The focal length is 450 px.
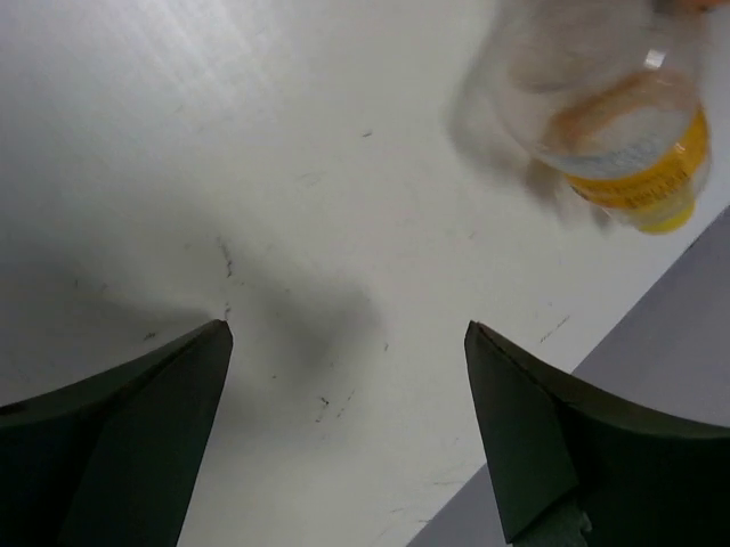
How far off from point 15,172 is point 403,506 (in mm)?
252

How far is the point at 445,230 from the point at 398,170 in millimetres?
39

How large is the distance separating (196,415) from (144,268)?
5.2cm

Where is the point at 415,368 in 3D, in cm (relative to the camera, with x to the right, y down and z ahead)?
(2.5, 4.4, 22.5)

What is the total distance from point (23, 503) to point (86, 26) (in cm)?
10.9

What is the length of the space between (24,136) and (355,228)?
105 mm

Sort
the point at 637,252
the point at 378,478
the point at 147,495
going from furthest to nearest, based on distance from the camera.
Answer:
the point at 637,252
the point at 378,478
the point at 147,495

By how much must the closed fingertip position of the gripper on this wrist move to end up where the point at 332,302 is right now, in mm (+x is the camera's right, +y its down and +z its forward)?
(-7, -7, 34)

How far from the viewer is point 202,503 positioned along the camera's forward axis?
0.619 feet

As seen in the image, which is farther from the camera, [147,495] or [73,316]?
[73,316]

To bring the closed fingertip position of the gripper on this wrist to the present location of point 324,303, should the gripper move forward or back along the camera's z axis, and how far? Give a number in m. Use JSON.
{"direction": "forward", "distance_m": 0.032}

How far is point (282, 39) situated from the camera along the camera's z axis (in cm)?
13.5

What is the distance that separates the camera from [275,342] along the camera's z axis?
0.578ft

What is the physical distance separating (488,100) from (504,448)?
14.0 centimetres

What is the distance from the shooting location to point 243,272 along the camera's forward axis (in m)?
0.158

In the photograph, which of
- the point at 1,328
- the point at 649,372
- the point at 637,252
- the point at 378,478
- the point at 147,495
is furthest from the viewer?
the point at 649,372

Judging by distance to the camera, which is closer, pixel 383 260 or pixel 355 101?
pixel 355 101

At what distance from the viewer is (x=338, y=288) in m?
0.182

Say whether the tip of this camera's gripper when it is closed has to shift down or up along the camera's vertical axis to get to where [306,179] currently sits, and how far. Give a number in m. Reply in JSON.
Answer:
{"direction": "up", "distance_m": 0.052}

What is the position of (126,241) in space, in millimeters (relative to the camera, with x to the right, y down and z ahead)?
(-73, -12, 135)

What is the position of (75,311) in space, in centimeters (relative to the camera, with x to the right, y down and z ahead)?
(-8.8, 1.0, 13.5)

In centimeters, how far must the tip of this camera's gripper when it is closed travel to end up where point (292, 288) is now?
3.3

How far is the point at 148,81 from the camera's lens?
12.2 cm

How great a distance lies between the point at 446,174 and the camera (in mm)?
188

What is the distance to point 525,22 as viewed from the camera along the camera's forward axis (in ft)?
0.584

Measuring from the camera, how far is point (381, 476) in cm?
24.6

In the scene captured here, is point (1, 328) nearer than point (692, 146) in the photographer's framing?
Yes
